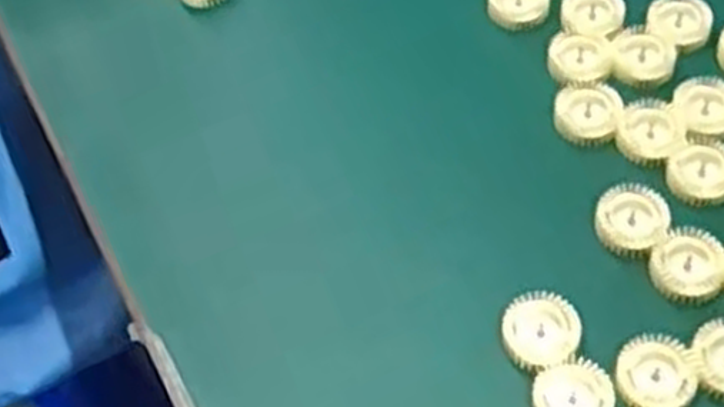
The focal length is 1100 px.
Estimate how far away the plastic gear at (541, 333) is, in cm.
45.0
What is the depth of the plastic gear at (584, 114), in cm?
52.2
